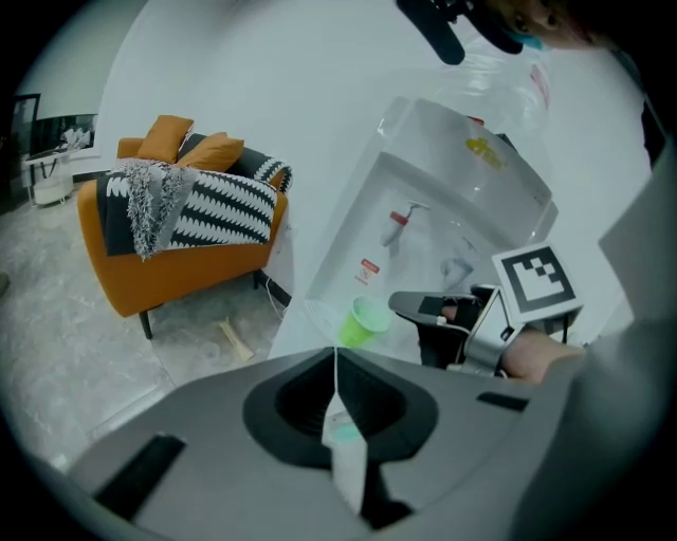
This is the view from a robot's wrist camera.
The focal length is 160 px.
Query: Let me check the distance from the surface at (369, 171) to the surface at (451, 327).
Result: About 8.4 inches apart.
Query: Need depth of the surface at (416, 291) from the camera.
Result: About 9.9 inches.
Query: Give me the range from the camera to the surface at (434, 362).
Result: I'd say 5.6 inches.
